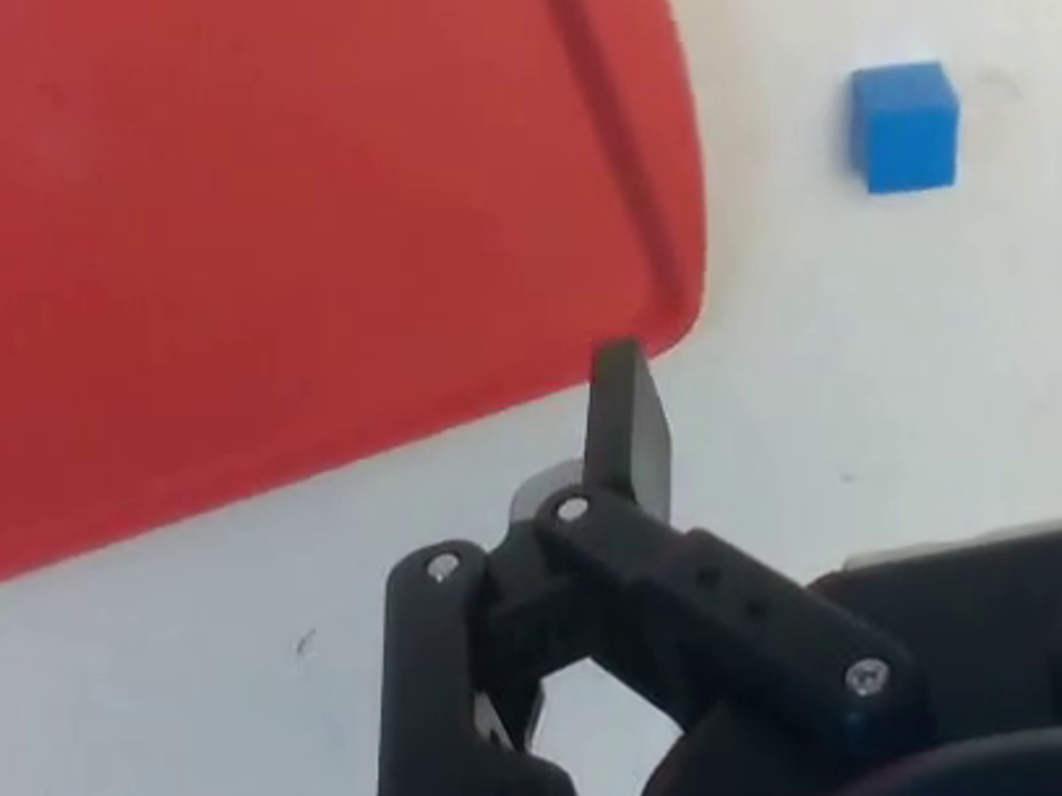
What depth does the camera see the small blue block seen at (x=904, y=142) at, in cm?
49.6 cm.
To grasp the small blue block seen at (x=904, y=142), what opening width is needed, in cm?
3.4 cm.
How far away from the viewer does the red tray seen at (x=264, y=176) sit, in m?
0.514 m.
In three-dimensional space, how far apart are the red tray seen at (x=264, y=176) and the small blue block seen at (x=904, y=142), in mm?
205 mm.
